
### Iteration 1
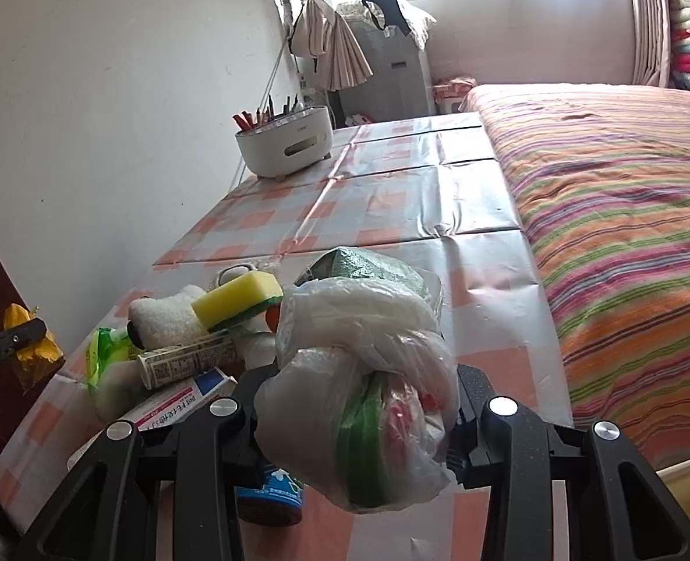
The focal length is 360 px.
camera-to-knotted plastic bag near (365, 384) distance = 7.5 cm
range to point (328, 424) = 7.0 cm
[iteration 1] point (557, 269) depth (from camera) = 32.2 cm
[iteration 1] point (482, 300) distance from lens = 30.0 cm

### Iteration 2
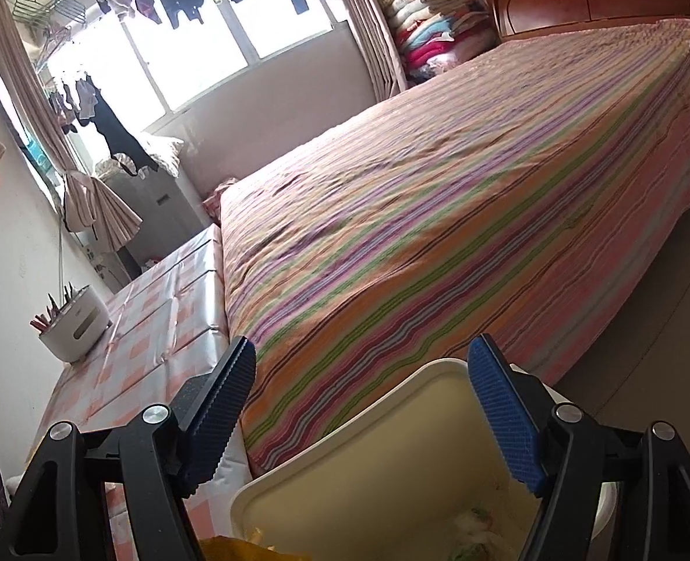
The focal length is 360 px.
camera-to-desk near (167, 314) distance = 64.3 cm
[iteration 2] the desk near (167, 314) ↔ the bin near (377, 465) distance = 55.0 cm
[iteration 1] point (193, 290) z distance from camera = 33.8 cm

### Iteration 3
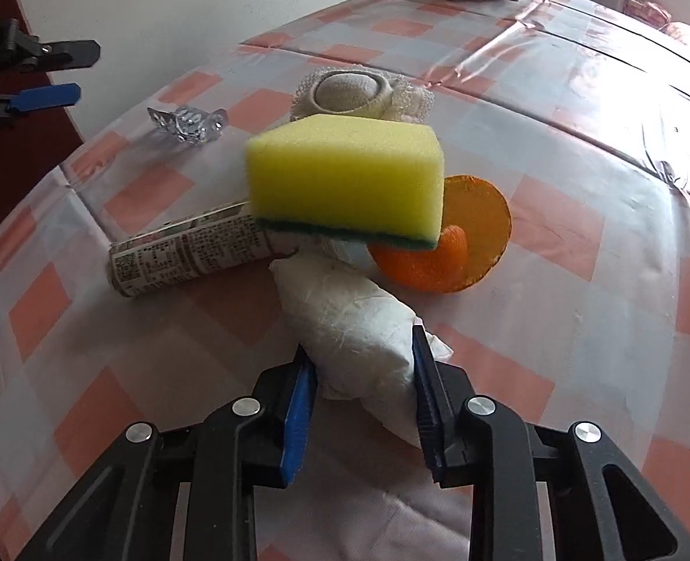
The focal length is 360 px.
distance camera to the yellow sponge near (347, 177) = 9.4 cm
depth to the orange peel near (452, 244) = 12.8 cm

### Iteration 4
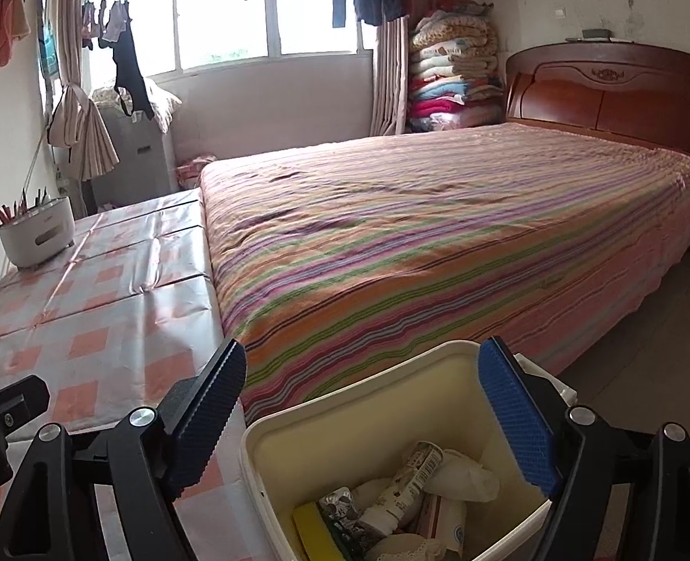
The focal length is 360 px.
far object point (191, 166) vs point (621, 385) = point (191, 166)
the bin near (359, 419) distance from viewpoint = 18.8 cm
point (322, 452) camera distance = 18.2 cm
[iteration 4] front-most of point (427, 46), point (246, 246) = point (246, 246)
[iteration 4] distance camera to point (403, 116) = 261.2 cm
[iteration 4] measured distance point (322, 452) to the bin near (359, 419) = 2.9 cm
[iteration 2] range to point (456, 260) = 38.7 cm
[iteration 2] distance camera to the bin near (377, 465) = 24.3 cm
